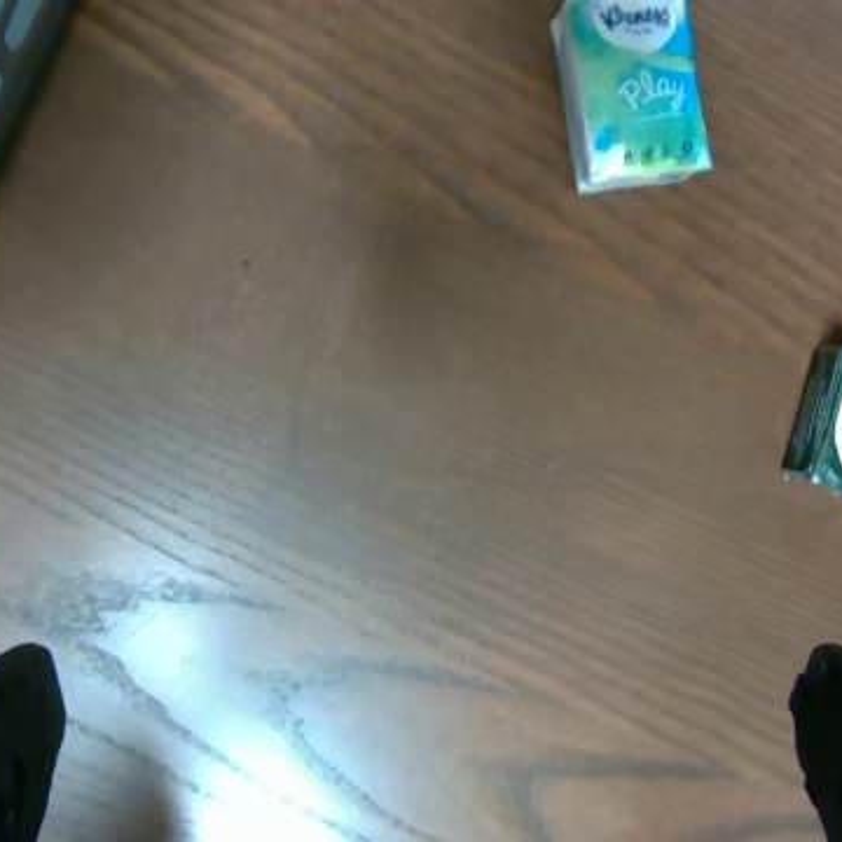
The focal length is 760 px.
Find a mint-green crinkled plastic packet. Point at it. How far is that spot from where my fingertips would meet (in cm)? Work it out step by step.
Where the fingertips would meet: at (414, 691), depth ≈ 9.5 cm
Mint-green crinkled plastic packet: at (637, 127), depth ≈ 30.0 cm
Forward = object depth − fingertip depth = 30.0 − 9.5 = 20.5 cm
Right of the fingertips ≈ 8.6 cm
Down from the fingertips ≈ -15.1 cm
Distance = √(forward² + right² + down²) = √(20.5² + 8.6² + (-15.1)²) = 26.9 cm
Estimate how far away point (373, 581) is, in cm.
32.5
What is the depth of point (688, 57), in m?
0.30
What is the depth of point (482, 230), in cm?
32.6
